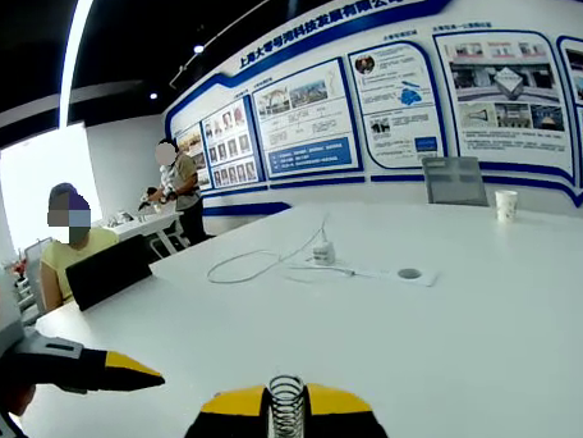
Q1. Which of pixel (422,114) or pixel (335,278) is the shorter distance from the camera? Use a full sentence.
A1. Pixel (422,114) and pixel (335,278) differ in depth, and the closer of them is pixel (335,278).

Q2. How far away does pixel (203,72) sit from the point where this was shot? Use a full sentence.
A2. Along the camera's viewing axis, pixel (203,72) is 327.2 cm out.

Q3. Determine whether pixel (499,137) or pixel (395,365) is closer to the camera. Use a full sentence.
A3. Between pixel (499,137) and pixel (395,365), the one closer to the camera is pixel (395,365).

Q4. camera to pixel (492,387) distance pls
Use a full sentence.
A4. Pixel (492,387) appears at a camera distance of 15.4 cm.

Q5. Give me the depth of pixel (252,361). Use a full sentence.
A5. Relative to the camera, pixel (252,361) sits at a depth of 26.7 cm.

